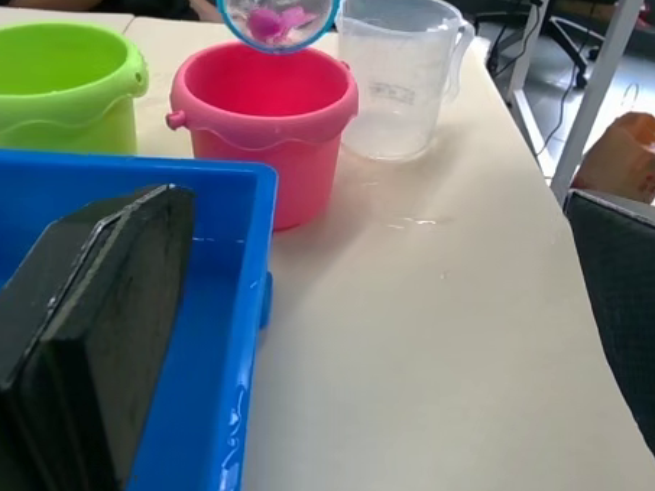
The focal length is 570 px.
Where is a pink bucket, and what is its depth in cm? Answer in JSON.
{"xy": [276, 101], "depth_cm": 39.2}
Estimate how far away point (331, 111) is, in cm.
32.0
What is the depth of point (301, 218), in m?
0.36
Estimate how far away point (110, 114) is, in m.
0.32
